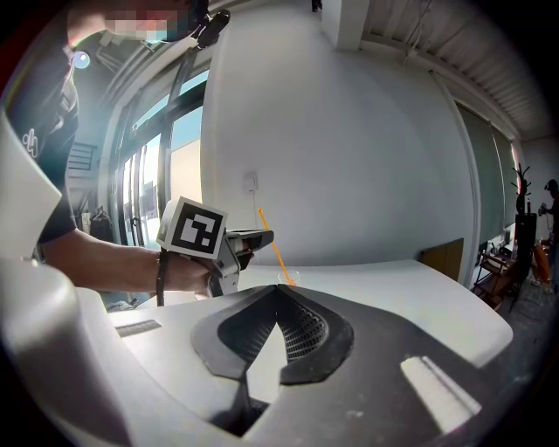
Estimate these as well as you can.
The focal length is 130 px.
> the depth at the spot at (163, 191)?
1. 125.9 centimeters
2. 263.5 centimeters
1.
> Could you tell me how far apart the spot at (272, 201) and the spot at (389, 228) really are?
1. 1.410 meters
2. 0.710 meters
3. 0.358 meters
2.
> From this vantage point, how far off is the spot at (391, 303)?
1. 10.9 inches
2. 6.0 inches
1.
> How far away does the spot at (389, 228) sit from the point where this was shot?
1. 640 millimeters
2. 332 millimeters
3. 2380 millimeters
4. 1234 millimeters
1.
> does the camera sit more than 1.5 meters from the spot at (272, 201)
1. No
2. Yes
1.
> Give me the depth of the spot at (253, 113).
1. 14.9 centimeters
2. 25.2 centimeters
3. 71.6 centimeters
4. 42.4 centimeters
3.
